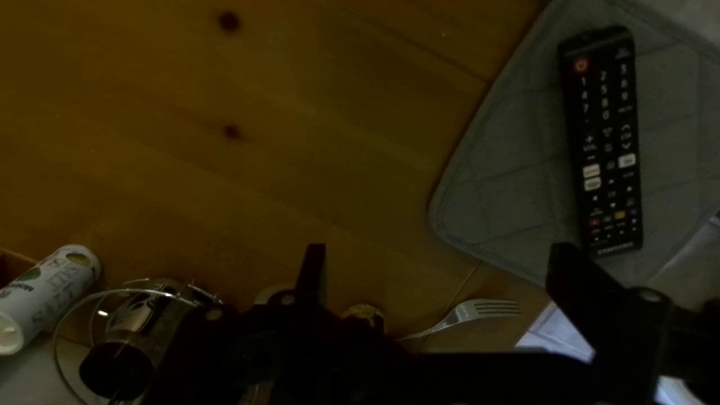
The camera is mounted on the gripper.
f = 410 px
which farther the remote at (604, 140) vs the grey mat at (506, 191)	the grey mat
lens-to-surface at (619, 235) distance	30 cm
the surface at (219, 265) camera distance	37 cm
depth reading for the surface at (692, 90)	28 cm
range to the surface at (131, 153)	32 cm
